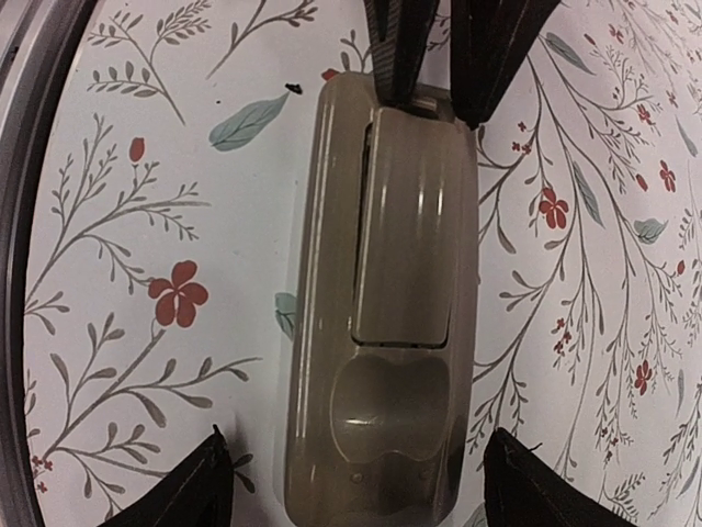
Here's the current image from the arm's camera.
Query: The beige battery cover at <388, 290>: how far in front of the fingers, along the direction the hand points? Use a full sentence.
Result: Moving straight along its axis, the tool tip reaches the level of the beige battery cover at <388, 290> after 0.011 metres.
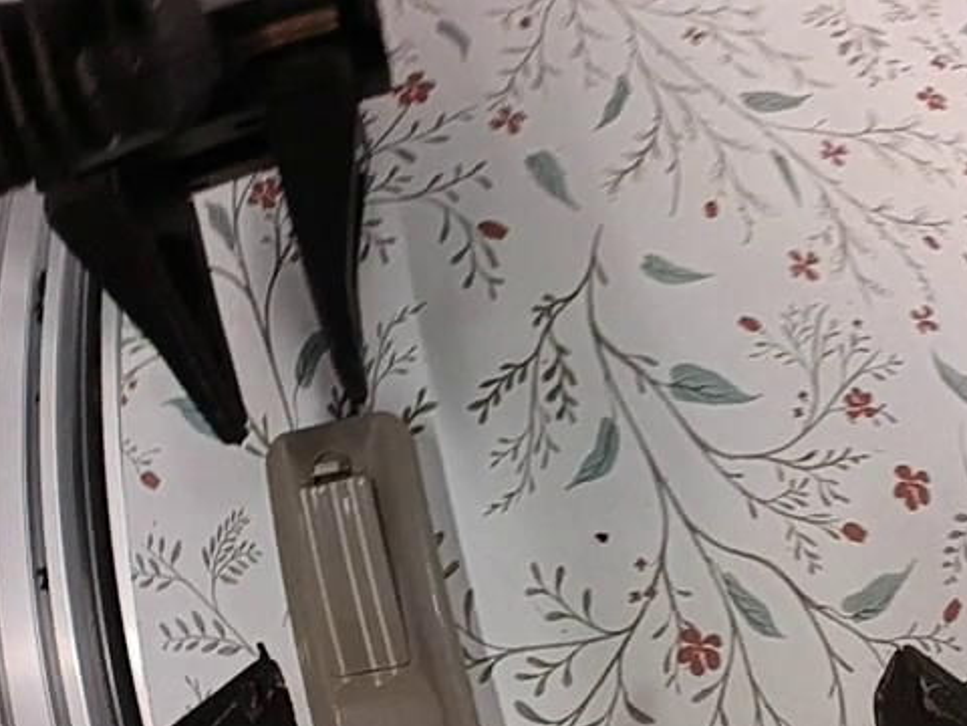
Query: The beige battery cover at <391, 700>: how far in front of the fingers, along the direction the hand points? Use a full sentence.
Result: Moving straight along its axis, the tool tip reaches the level of the beige battery cover at <391, 700> after 0.050 metres.
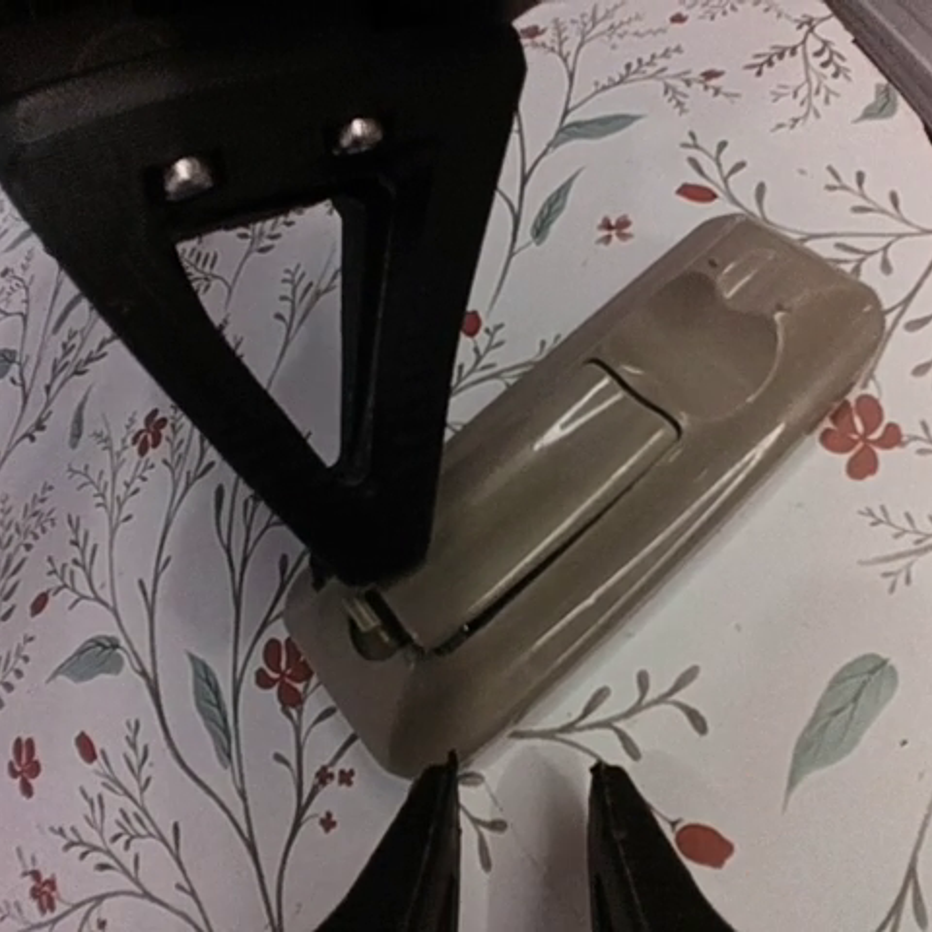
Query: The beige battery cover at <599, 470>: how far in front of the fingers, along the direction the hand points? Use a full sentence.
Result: Moving straight along its axis, the tool tip reaches the level of the beige battery cover at <599, 470> after 0.035 metres.
